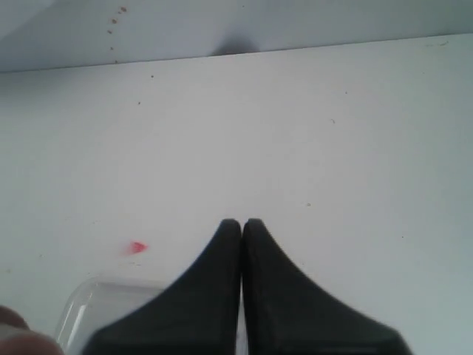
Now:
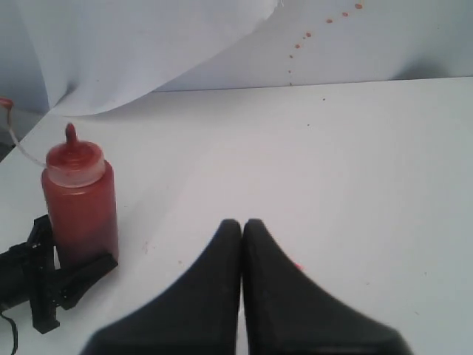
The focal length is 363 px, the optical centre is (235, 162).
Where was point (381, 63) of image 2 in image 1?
[200, 39]
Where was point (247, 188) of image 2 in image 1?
[79, 178]
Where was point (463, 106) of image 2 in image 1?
[272, 78]
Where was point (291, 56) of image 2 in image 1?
[110, 31]
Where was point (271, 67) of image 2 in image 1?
[90, 43]
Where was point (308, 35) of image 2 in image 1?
[123, 9]
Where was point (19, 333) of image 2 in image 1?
out of view
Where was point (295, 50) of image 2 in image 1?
[113, 24]
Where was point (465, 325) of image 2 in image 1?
hidden
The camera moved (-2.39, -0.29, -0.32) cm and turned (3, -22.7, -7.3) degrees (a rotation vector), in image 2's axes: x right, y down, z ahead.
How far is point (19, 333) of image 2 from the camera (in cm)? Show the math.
Match in image 1: out of view, so can't triangulate
Estimated depth: about 49.4 cm
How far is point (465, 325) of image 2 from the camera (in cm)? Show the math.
Match in image 1: hidden, so can't triangulate
Estimated depth: about 29.3 cm
